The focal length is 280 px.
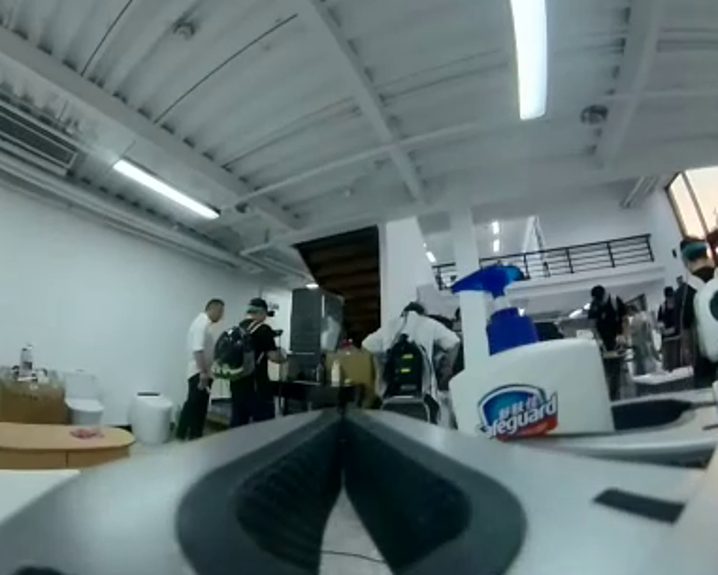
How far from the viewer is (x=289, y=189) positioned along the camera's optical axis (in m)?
2.951

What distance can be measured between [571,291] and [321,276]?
598.2 centimetres

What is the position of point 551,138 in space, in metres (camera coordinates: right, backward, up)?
(1.774, -2.119, 1.326)

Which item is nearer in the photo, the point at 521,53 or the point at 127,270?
the point at 521,53

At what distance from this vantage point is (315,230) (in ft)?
11.170

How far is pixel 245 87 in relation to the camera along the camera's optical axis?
64.67 inches

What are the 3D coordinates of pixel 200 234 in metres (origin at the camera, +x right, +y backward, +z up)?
(-2.258, -3.646, 0.738)

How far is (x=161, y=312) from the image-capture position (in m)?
3.186

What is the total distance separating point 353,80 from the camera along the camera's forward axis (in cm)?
146.3

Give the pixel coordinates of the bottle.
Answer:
(530, 377)

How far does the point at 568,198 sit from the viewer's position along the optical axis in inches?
160.91

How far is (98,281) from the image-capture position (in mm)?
2477

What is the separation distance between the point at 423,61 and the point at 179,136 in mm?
2063

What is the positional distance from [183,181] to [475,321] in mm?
3166

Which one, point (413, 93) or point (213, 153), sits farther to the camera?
point (213, 153)

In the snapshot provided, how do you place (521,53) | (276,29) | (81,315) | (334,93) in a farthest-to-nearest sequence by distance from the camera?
(81,315)
(334,93)
(276,29)
(521,53)

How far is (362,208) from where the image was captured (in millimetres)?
3103

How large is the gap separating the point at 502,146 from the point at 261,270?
146.35 inches
